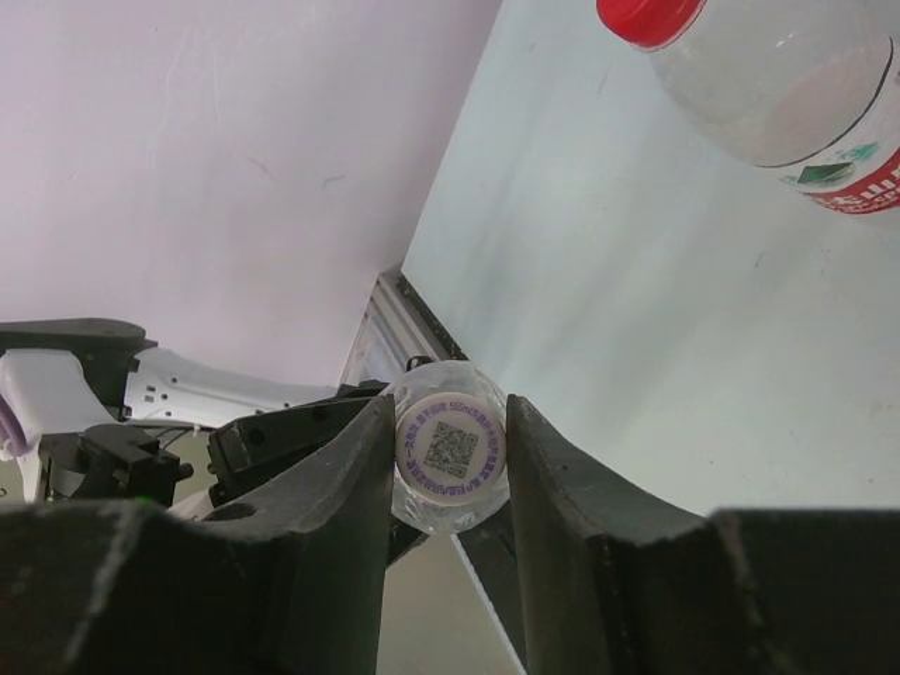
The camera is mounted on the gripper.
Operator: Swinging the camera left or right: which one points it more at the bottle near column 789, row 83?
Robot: Right
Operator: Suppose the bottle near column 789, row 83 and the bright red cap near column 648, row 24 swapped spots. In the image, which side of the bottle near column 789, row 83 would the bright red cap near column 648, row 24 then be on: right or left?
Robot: Right
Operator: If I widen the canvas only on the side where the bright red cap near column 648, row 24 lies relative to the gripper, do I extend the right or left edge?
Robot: Right
